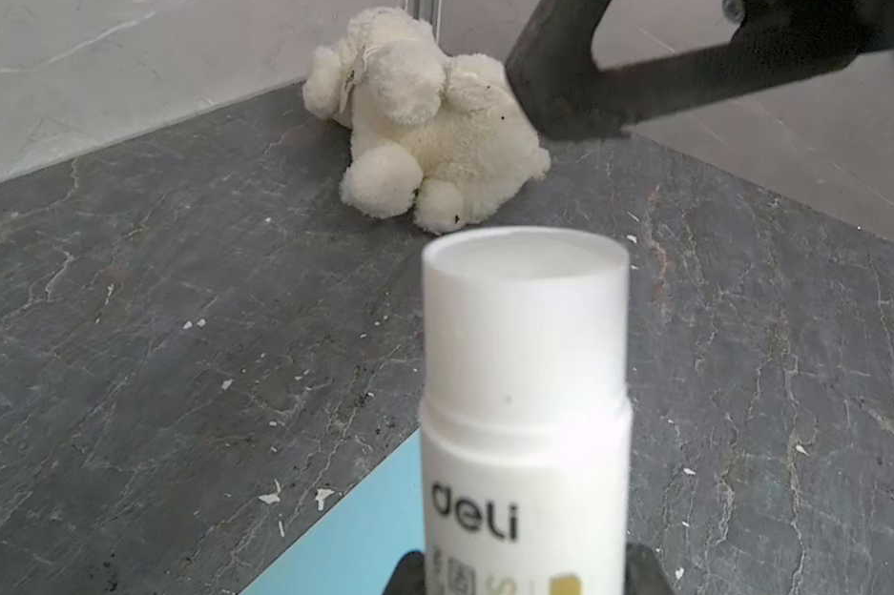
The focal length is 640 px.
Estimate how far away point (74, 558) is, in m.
0.275
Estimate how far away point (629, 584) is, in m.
0.087
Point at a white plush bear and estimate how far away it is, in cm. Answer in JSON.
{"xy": [449, 153], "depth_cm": 48.5}
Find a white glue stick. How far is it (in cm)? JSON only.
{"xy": [526, 407], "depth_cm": 6.4}
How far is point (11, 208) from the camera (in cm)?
43.9
